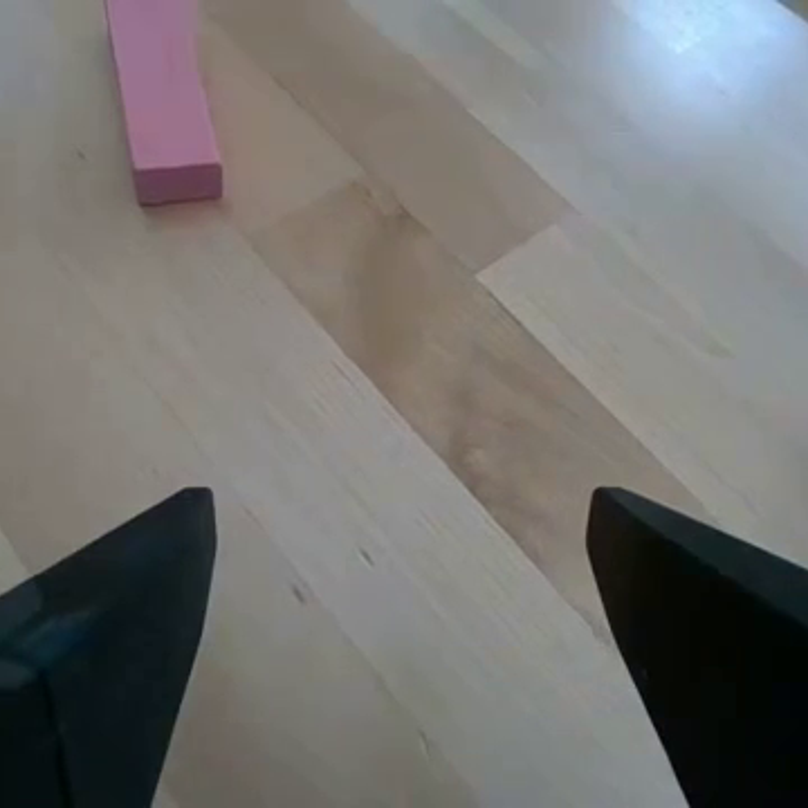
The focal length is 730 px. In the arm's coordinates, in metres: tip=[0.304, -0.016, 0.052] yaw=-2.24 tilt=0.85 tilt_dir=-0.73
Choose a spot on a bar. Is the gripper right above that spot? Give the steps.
Bar: at (162, 102)
Where the gripper would land: (371, 619)
Gap right in the picture ≈ -0.060 m
Gap up in the picture ≈ 0.142 m
Picture right, in the arm's axes = (cos(yaw), sin(yaw)) = (cos(-2.24), sin(-2.24)) = (-0.620, -0.784)
Picture up, in the arm's axes = (-sin(yaw), cos(yaw)) = (0.784, -0.620)
Move = gap right · picture right + gap up · picture up = -0.060 · (-0.620, -0.784) + 0.142 · (0.784, -0.620) = (0.149, -0.041) m
New position = tip + move = (0.304, -0.016) + (0.149, -0.041) = (0.453, -0.057) m
Distance to move = √(0.149² + (-0.041)²) = 0.155 m
Lined up (within 0.02 m)? 0.155 ≥ 0.02, so no
